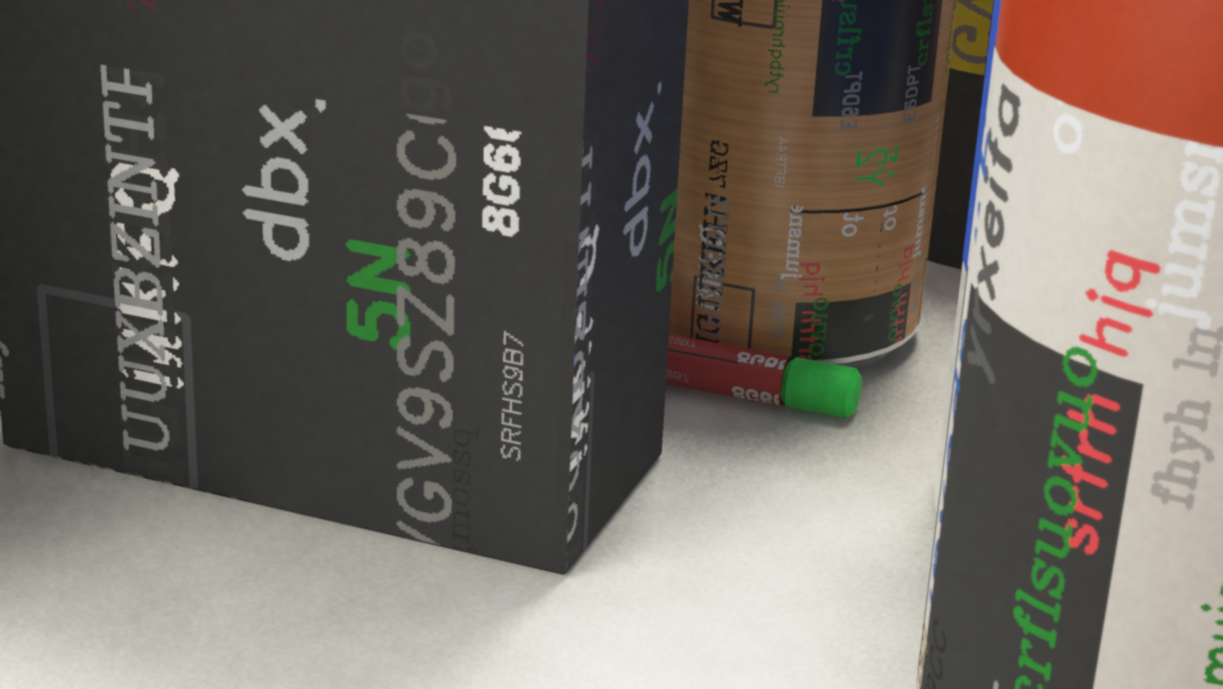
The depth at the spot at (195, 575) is 28.3cm.
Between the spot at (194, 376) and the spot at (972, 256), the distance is 13.1cm.
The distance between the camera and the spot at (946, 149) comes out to 39.6cm.
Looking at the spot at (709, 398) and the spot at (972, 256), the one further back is the spot at (709, 398).
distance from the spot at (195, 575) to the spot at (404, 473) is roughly 3.3cm
